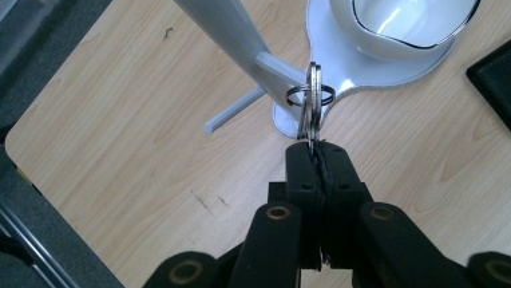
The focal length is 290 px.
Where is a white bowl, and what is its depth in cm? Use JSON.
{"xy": [399, 23], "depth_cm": 31.4}
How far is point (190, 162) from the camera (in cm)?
35.7
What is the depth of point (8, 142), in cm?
40.3
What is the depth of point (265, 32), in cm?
35.3
